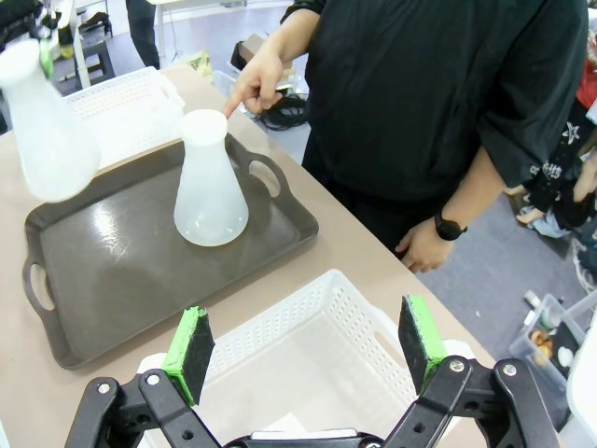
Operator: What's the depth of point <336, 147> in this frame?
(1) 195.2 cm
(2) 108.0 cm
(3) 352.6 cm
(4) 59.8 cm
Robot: (4)
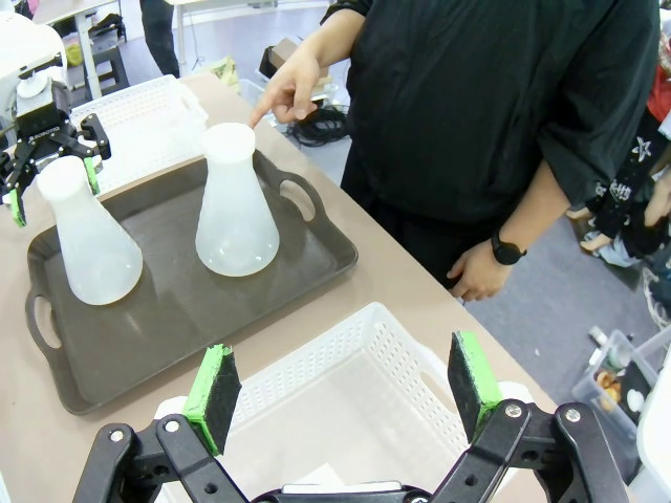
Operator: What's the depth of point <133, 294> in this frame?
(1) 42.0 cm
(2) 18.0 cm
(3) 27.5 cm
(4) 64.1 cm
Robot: (1)
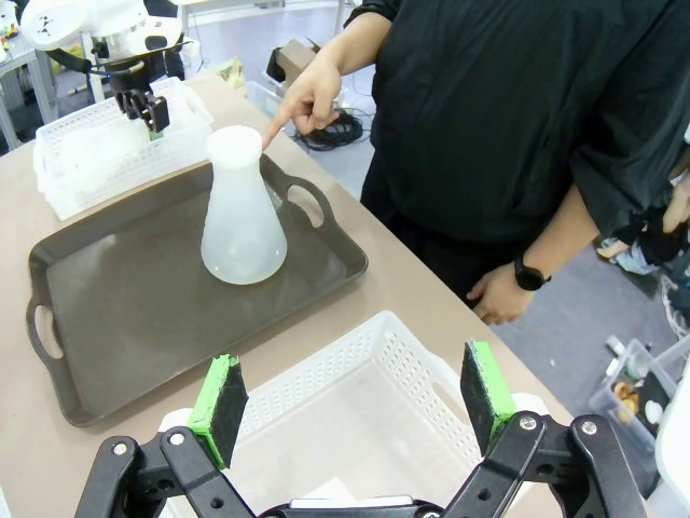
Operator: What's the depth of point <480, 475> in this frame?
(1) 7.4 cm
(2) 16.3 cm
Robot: (1)
